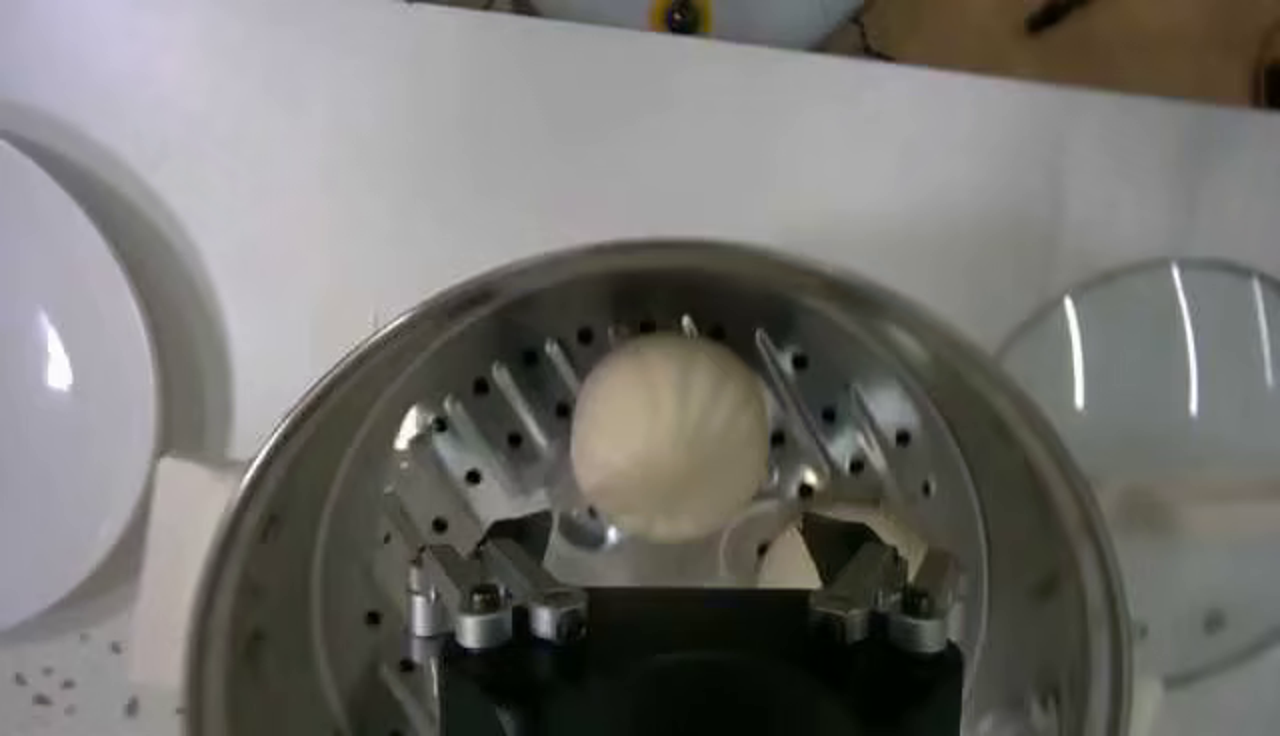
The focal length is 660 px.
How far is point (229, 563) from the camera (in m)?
0.20
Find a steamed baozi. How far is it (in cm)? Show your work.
Pixel: (671, 435)
Opposite edges: (671, 331), (671, 543)
Apparent size = 543 - 331 = 212 px
Actual size: about 7.7 cm
Distance = focal length * actual size / apparent size = 660 * 7.7 / 212 = 24.0 cm
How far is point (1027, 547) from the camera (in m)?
0.25
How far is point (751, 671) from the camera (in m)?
0.14
